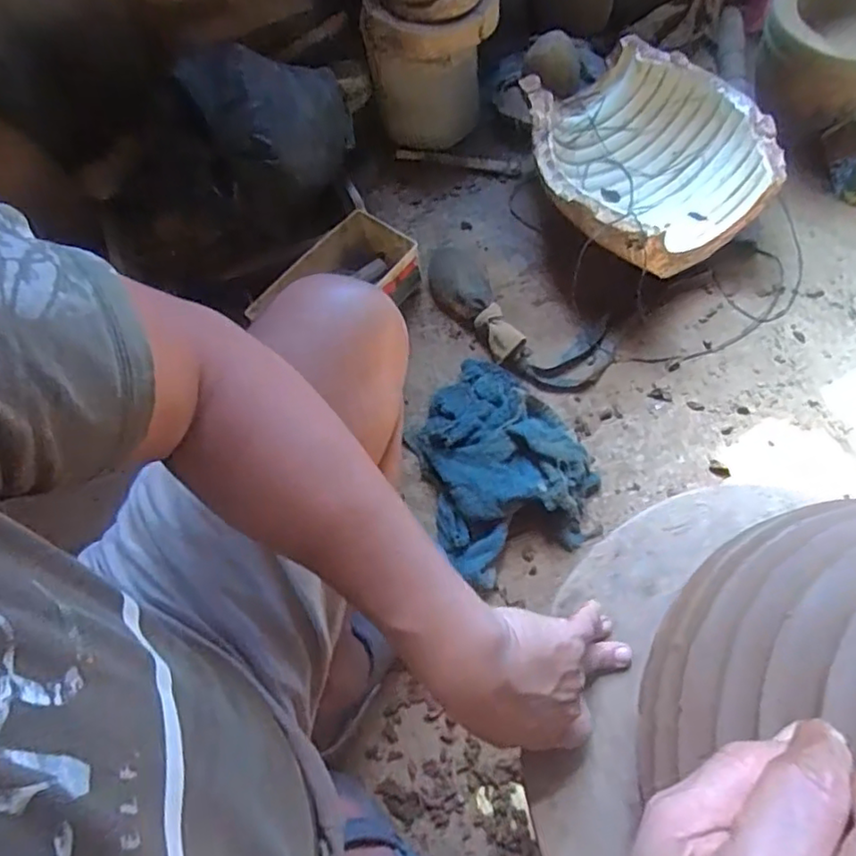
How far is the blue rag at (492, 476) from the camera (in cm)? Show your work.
Opposite edges: (473, 360), (568, 548)
Real span ≈ 27.5 cm
Apparent span = sqrt((568 - 473)^2 + (548 - 360)^2) = 211 px
Focal length ≈ 620 px
Distance from the camera = focal length * real span / apparent span = 620 * 27.5 / 211 = 80.8 cm
